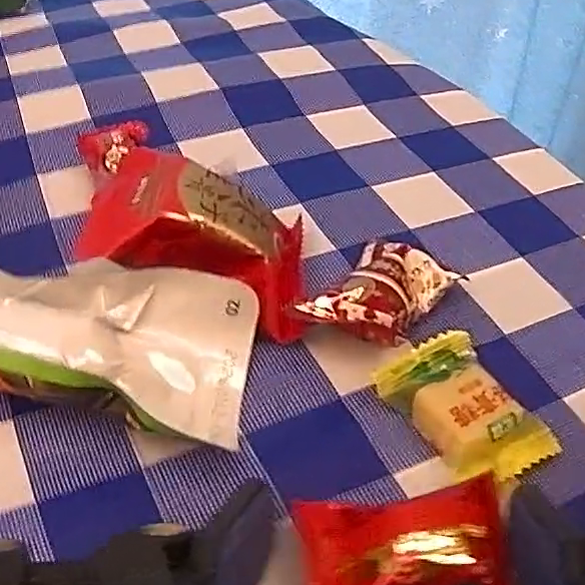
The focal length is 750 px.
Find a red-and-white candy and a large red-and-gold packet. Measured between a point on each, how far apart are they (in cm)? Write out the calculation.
Red-and-white candy: pixel (379, 295), depth ≈ 20.6 cm
Large red-and-gold packet: pixel (188, 229), depth ≈ 19.2 cm
Gap across the image ≈ 5.3 cm
Depth gap = 20.6 - 19.2 = 1.4 cm
Total distance = sqrt(gap across the image^2 + depth gap^2) = sqrt(5.3^2 + 1.4^2) = 5.5 cm
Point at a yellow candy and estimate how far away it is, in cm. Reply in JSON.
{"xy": [469, 420], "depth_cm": 18.5}
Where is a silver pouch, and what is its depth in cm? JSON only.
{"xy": [63, 335], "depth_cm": 17.3}
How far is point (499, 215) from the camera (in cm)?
26.9
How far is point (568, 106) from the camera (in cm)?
96.1
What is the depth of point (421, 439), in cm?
19.3
